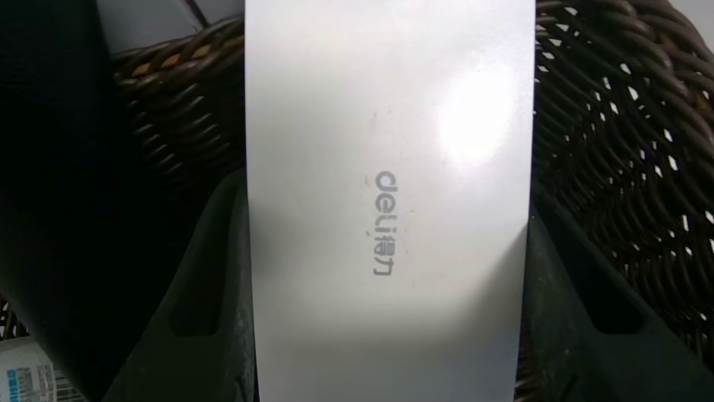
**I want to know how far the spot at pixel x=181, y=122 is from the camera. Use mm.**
168 millimeters

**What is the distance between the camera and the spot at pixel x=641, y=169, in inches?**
5.9 inches

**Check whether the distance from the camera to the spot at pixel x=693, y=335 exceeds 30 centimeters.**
No

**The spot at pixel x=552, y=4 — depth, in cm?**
15.2 centimeters

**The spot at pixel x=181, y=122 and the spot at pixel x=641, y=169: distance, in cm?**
14.8 centimeters

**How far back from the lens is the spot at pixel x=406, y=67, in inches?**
4.2 inches

